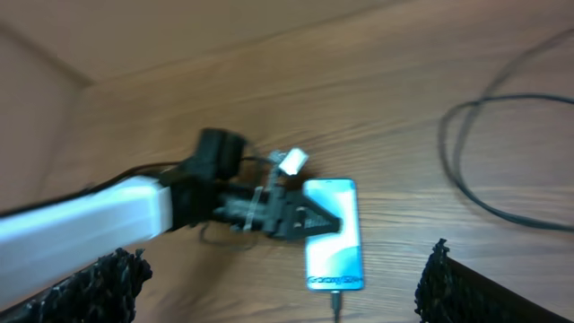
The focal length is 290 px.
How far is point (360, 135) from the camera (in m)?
0.479
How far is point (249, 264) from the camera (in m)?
0.465
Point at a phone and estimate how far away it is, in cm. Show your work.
Pixel: (334, 254)
Opposite edges: (331, 179), (335, 290)
Size in pixels = sqrt((335 - 331)**2 + (290 - 179)**2) = 111 px
Actual size ~ 15.6 cm
Depth = focal length * actual size / size in pixels = 290 * 15.6 / 111 = 40.8 cm
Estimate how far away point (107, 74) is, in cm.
83.0
